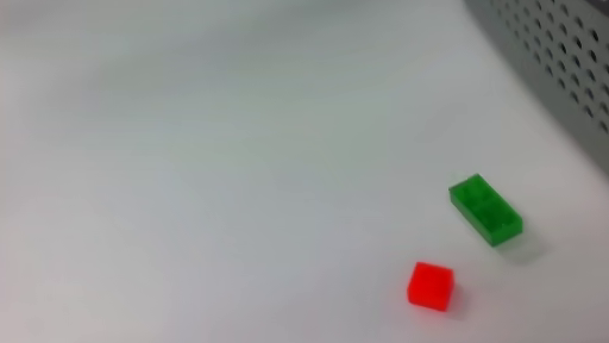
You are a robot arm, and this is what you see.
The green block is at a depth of 31.2 centimetres.
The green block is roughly 1.8 centimetres across.
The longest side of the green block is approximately 3.2 centimetres.
